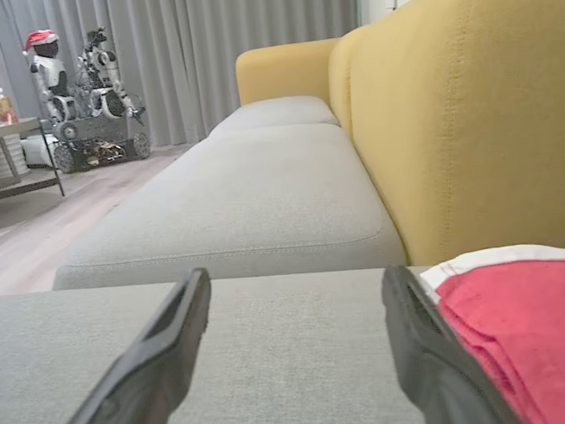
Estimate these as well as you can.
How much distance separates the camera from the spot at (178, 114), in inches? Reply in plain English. Relative to the camera, the spot at (178, 114) sits at a depth of 150.1 in.
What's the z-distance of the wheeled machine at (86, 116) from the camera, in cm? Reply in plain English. The depth of the wheeled machine at (86, 116) is 342.0 cm.
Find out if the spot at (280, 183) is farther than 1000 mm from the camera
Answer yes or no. No.
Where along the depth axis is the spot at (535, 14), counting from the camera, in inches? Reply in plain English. The spot at (535, 14) has a depth from the camera of 18.1 in.
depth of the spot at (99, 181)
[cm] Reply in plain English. The distance between the lens and the spot at (99, 181) is 282.4 cm.
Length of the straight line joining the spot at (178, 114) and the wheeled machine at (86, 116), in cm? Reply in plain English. Between the spot at (178, 114) and the wheeled machine at (86, 116), the distance is 75.0 cm.
